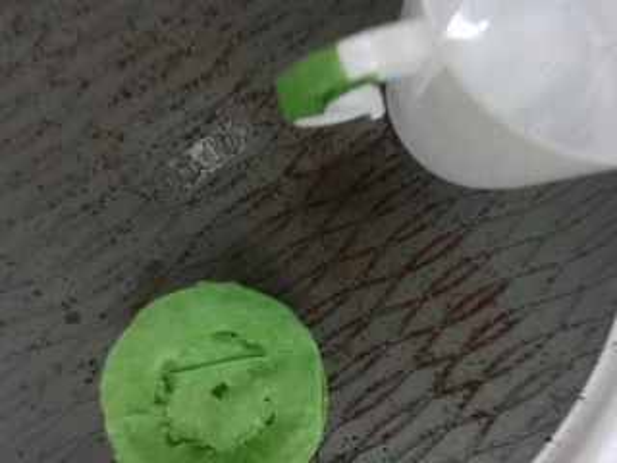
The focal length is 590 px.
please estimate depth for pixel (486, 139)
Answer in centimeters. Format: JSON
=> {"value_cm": 11.7}
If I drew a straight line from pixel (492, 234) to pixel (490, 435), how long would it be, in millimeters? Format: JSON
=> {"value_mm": 61}
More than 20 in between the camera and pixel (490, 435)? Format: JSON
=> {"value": false}
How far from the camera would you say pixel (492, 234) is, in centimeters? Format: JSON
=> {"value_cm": 18.5}
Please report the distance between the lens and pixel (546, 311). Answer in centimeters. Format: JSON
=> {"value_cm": 18.3}
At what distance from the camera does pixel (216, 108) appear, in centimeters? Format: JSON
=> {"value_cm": 18.3}
